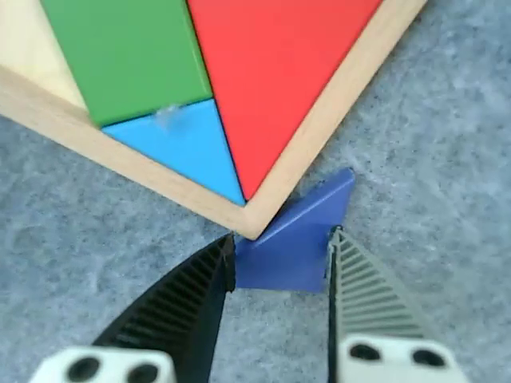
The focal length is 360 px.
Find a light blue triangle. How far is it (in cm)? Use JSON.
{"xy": [188, 148], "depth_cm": 10.7}
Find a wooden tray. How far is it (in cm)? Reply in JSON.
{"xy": [329, 112], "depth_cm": 10.3}
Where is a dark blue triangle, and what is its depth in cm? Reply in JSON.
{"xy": [297, 227], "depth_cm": 12.1}
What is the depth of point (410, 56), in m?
0.103
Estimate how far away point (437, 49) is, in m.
0.102
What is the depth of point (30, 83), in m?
0.103
